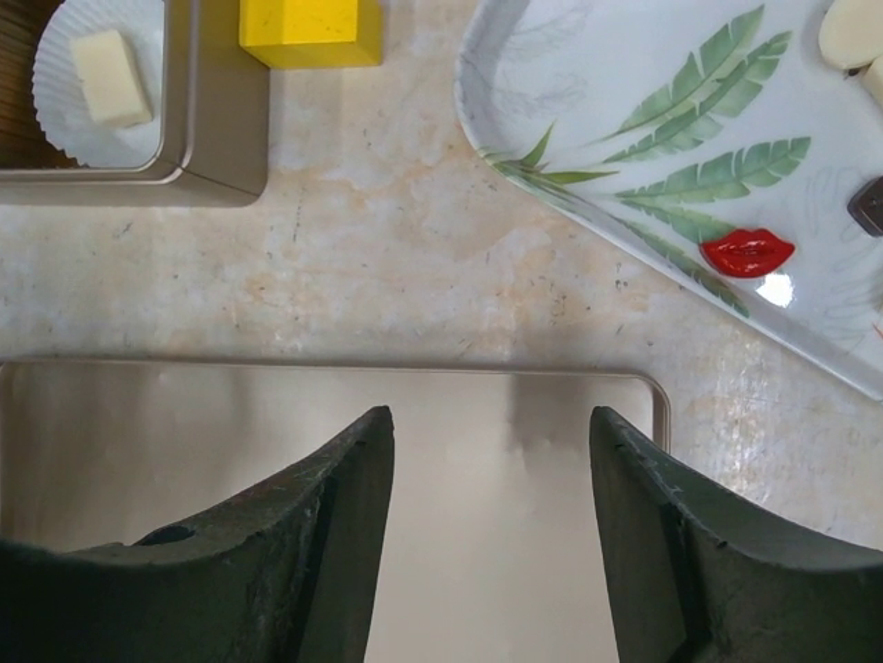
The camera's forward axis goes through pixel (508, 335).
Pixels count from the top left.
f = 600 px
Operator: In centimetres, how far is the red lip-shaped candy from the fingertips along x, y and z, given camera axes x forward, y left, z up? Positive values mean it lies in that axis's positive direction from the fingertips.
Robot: (7.1, -9.3, 5.0)
